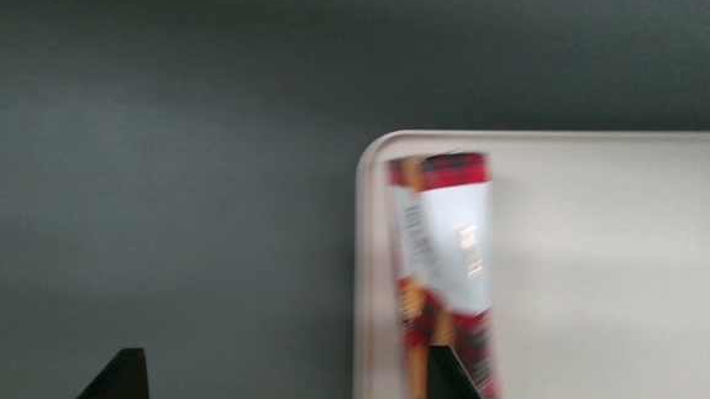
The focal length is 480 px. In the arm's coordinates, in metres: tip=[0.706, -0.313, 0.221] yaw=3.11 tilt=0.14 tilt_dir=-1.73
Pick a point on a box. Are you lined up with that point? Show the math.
Box: at (445, 279)
Spot straight below the gripper: (297, 257)
Gap right in the picture ≈ 0.099 m
Gap up in the picture ≈ -0.007 m
Picture right, in the arm's axes = (cos(yaw), sin(yaw)) = (cos(3.11), sin(3.11)) = (-1.000, 0.032)
Picture up, in the arm's axes = (-sin(yaw), cos(yaw)) = (-0.032, -1.000)
Move = gap right × picture right + gap up × picture up = 0.099 × (-1.000, 0.032) + (-0.007) × (-0.032, -1.000) = (-0.099, 0.010) m
Goal = tip + move = (0.706, -0.313) + (-0.099, 0.010) = (0.607, -0.303) m
Length of the move = √((-0.099)² + 0.010²) = 0.100 m
Lined up (within 0.02 m)? 0.100 ≥ 0.02, so no
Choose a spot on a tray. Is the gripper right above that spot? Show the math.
Tray: at (611, 267)
Spot straight below the gripper: (297, 257)
Gap right in the picture ≈ 0.249 m
Gap up in the picture ≈ -0.011 m
Picture right, in the arm's axes = (cos(yaw), sin(yaw)) = (cos(3.11), sin(3.11)) = (-1.000, 0.032)
Picture up, in the arm's axes = (-sin(yaw), cos(yaw)) = (-0.032, -1.000)
Move = gap right × picture right + gap up × picture up = 0.249 × (-1.000, 0.032) + (-0.011) × (-0.032, -1.000) = (-0.249, 0.019) m
Goal = tip + move = (0.706, -0.313) + (-0.249, 0.019) = (0.457, -0.294) m
Length of the move = √((-0.249)² + 0.019²) = 0.250 m
Lined up (within 0.02 m)? 0.250 ≥ 0.02, so no
